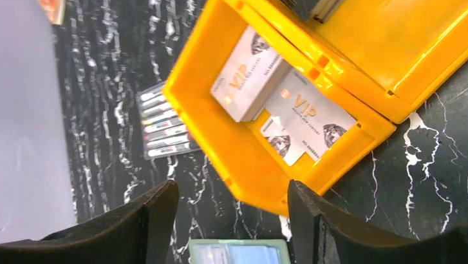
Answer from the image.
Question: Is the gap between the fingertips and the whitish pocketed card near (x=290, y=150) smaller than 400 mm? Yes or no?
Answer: Yes

